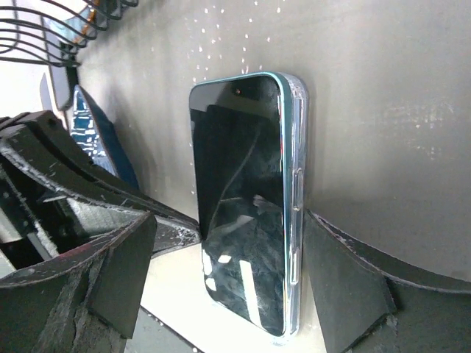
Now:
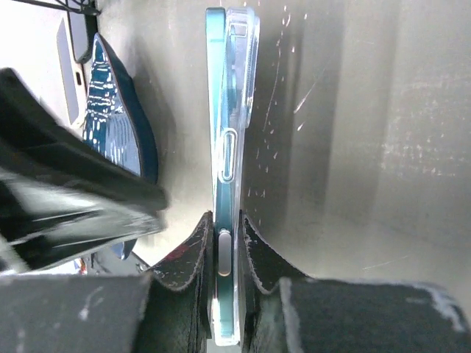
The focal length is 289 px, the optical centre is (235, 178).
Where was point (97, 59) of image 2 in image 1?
[78, 108]
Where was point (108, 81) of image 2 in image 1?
[90, 127]
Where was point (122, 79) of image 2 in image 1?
[103, 125]
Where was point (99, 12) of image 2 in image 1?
[79, 64]
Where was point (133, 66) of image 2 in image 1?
[113, 112]
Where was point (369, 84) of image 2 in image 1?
[321, 122]
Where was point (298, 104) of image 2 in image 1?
hidden
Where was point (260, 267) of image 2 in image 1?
on the gripper
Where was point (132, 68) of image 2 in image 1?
[112, 113]
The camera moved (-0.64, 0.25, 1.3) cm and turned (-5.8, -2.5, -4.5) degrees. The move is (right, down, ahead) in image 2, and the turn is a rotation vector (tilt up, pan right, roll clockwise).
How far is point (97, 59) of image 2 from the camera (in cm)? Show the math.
Same point in image 1: (78, 108)
Lens distortion: small
Corrected for the turn = (78, 108) rotated by (5.8, 2.5, 4.5) degrees = (96, 66)
Shift in y = 66 - 59 = 7 px, too small to triangulate
Estimated depth: about 27.7 cm
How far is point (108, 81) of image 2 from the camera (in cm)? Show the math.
Same point in image 1: (90, 127)
Lens distortion: small
Corrected for the turn = (90, 127) rotated by (5.8, 2.5, 4.5) degrees = (108, 87)
Shift in y = 87 - 81 = 6 px, too small to triangulate
Estimated depth: about 27.8 cm
